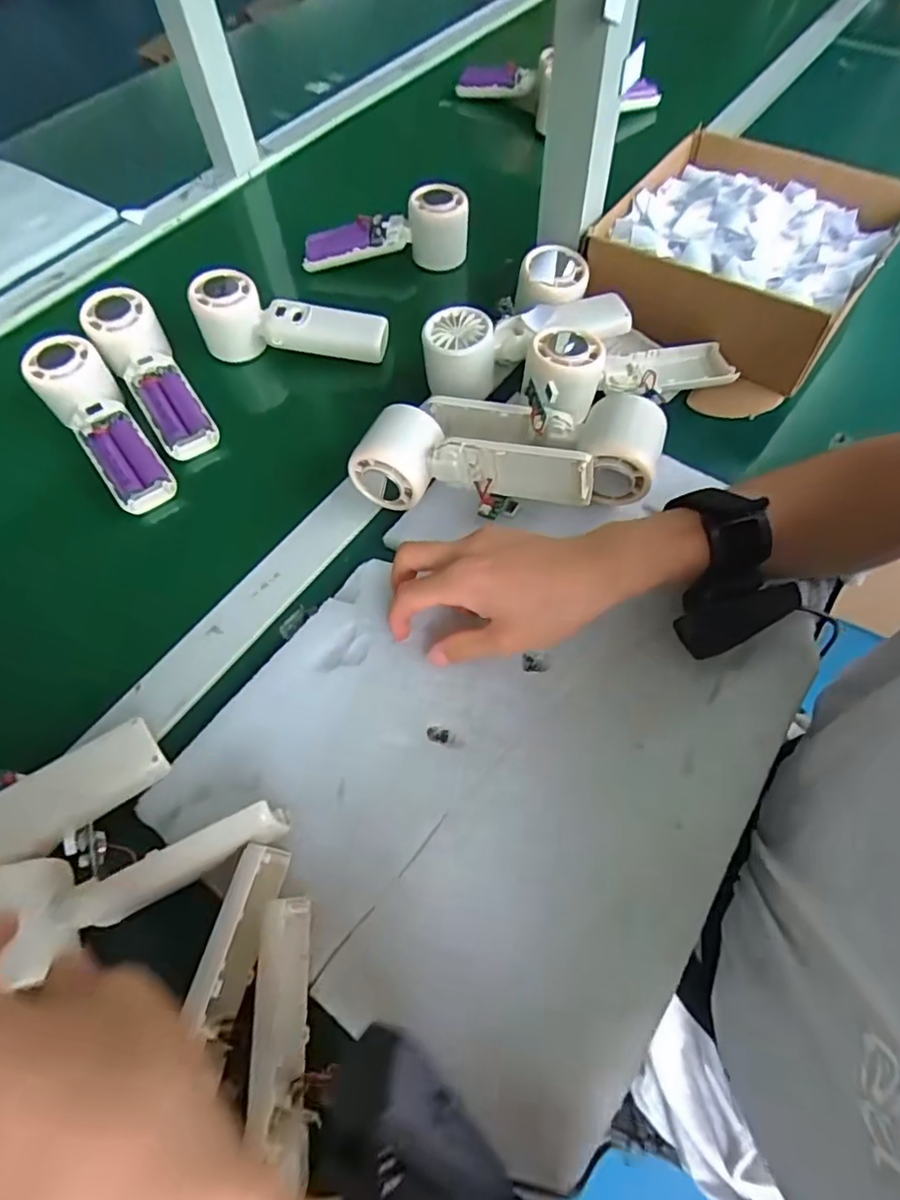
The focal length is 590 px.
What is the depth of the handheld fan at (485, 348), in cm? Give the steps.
Opposite edges: (422, 348), (630, 330)
True size ≈ 16.9 cm
Size in pixels = √((630 − 422)² + (348 − 330)²) = 209 px
Distance = focal length × true size / size in pixels = 590 × 16.9 / 209 = 47.7 cm
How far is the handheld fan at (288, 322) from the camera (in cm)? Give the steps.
Opposite edges: (194, 318), (386, 319)
True size ≈ 16.8 cm
Size in pixels = √((386 − 194)² + (319 − 318)²) = 192 px
Distance = focal length × true size / size in pixels = 590 × 16.8 / 192 = 51.6 cm
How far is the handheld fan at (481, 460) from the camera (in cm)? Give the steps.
Opposite edges: (348, 462), (590, 456)
True size ≈ 16.9 cm
Size in pixels = √((590 − 348)² + (462 − 456)²) = 242 px
Distance = focal length × true size / size in pixels = 590 × 16.9 / 242 = 41.2 cm
